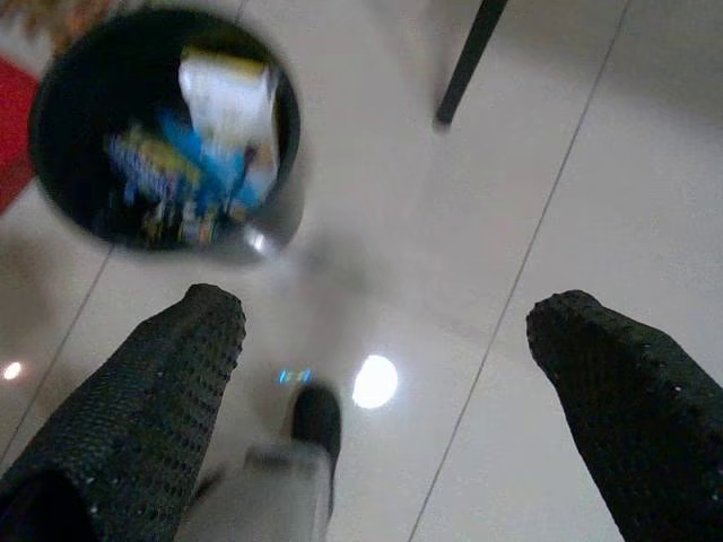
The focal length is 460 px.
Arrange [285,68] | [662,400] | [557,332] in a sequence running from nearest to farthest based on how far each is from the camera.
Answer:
[662,400] < [557,332] < [285,68]

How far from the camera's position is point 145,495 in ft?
0.199

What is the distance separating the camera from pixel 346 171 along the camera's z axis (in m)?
0.648

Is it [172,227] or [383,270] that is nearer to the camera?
[172,227]

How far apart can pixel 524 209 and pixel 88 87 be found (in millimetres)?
549

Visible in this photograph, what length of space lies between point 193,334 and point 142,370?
13 millimetres

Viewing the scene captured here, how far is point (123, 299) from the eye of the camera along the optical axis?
61.5 cm

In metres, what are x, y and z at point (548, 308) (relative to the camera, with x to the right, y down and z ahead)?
(0.039, 0.009, 0.094)

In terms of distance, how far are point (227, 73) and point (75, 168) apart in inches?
7.12

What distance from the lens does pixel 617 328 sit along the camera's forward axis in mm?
77

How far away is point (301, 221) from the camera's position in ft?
2.099

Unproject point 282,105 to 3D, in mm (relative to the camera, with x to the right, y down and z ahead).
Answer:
(-80, -160, 446)

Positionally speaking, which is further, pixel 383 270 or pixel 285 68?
pixel 383 270

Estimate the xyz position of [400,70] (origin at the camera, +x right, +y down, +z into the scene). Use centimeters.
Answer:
(5.5, -29.0, 66.3)

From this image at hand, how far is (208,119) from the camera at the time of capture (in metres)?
0.462

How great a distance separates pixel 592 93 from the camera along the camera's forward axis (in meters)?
0.662

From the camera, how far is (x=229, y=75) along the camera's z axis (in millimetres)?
445

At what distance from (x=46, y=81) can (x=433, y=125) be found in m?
0.464

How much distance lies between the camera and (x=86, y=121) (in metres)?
0.457

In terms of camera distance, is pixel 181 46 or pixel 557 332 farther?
pixel 181 46

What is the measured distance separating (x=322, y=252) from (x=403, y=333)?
0.159 meters

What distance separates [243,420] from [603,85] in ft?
2.314

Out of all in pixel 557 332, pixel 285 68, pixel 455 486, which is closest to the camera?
pixel 557 332
